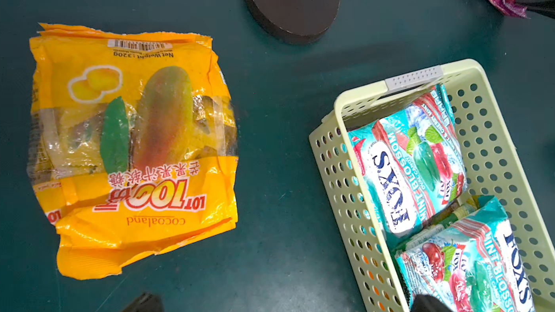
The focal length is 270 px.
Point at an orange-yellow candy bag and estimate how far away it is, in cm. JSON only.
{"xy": [132, 151], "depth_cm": 20.5}
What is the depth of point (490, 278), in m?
0.270
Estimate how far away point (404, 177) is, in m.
0.269
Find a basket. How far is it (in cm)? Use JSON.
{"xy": [366, 251], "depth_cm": 25.4}
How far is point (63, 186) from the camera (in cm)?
19.2
